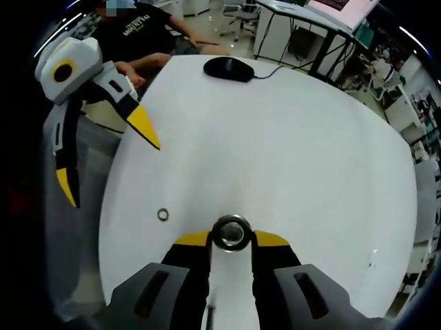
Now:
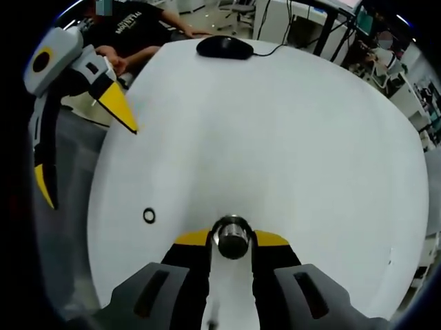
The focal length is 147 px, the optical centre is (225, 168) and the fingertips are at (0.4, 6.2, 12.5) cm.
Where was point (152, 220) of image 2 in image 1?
[166, 218]
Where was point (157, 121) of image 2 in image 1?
[168, 135]
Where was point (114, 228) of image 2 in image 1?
[127, 225]
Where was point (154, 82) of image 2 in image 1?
[163, 97]
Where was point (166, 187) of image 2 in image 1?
[176, 191]
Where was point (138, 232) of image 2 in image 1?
[151, 228]
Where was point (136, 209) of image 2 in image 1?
[150, 209]
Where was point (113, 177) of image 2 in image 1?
[127, 180]
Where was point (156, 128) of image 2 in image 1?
[167, 141]
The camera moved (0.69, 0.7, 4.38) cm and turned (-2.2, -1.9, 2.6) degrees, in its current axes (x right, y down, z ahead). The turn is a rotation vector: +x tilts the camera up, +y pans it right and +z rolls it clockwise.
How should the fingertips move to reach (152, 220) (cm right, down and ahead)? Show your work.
Same point in image 1: (166, 218)
Lens distortion: too large to triangulate
Depth by eye ≈ 14.8 cm
Right of the camera ≈ -8.4 cm
Down from the camera ≈ 6.1 cm
From the fingertips = (right, down, depth) - fingertips = (-8.4, 6.1, 14.8) - (0.4, 6.2, 12.5) = (-8.8, -0.1, 2.3) cm
Is that point where the fingertips would close? no
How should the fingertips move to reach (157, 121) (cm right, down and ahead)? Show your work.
Same point in image 1: (168, 135)
Lens distortion: too large to triangulate
Depth by eye ≈ 18.3 cm
Right of the camera ≈ -9.5 cm
Down from the camera ≈ -6.6 cm
From the fingertips = (right, down, depth) - fingertips = (-9.5, -6.6, 18.3) - (0.4, 6.2, 12.5) = (-9.9, -12.8, 5.8) cm
Is that point where the fingertips would close? no
